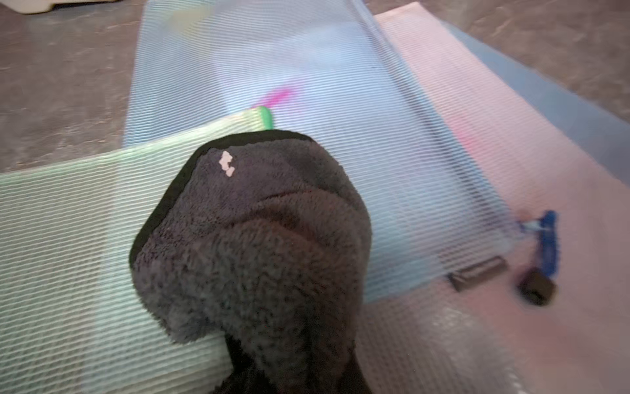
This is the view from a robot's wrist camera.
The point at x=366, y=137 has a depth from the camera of 6.2 inches.
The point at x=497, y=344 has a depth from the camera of 4.2 inches.
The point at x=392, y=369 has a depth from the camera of 4.0 inches.
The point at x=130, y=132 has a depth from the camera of 6.3 inches.
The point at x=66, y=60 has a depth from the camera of 7.8 inches.
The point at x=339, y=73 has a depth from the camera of 7.3 inches.
